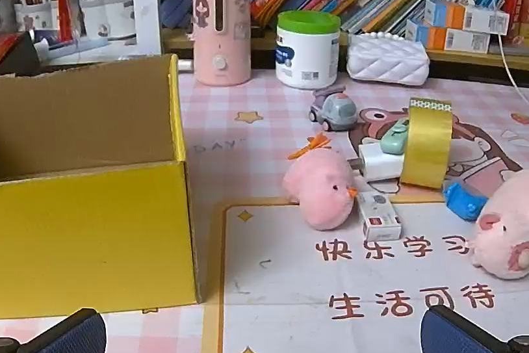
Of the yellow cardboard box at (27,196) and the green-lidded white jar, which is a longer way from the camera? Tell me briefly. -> The green-lidded white jar, by depth.
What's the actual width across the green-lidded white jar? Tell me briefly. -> I'd estimate 3.5 inches.
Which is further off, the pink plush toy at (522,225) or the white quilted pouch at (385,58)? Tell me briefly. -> The farther one is the white quilted pouch.
